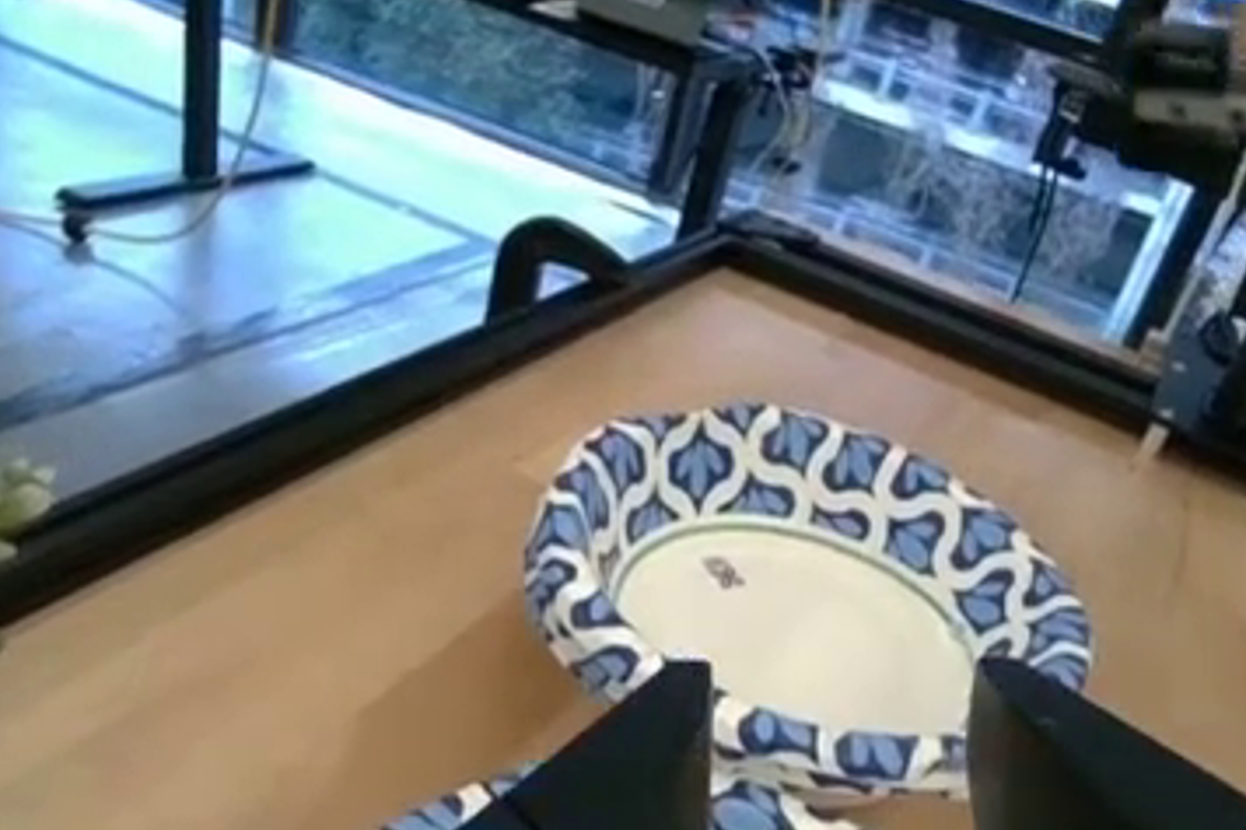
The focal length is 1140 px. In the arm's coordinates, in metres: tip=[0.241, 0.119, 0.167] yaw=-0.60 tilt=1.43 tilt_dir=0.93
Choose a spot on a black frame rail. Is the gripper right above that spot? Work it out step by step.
Black frame rail: pixel (302, 460)
Where the gripper would land: below the image
Gap right in the image ~ -0.140 m
Gap up in the image ~ 0.316 m
Image right, in the arm's axes = (cos(yaw), sin(yaw)) = (cos(-0.60), sin(-0.60)) = (0.825, -0.565)
Image up, in the arm's axes = (-sin(yaw), cos(yaw)) = (0.565, 0.825)
Move = gap right * image right + gap up * image up = -0.140 * (0.825, -0.565) + 0.316 * (0.565, 0.825) = (0.063, 0.340) m
Target = tip + move = (0.241, 0.119) + (0.063, 0.340) = (0.304, 0.459) m
Length of the move = sqrt(0.063**2 + 0.340**2) = 0.346 m
Lined up (within 0.02 m)? 0.346 >= 0.02, so no
